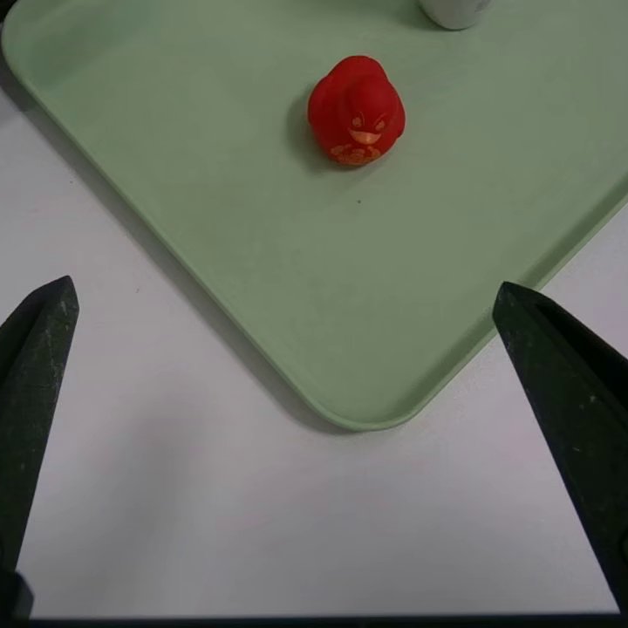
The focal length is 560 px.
Question: Estimate the distance from the camera to the green tray.
Answer: 274 millimeters

Question: What width must the gripper clear to close on the red duck?
Answer: 42 millimeters

Question: Where along the depth axis is the red duck, counting from the camera?
Answer: 245 millimeters

Question: What is the true 3D distance from the red duck at x=355, y=112 to the green tray at x=472, y=226?
Answer: 83 millimeters

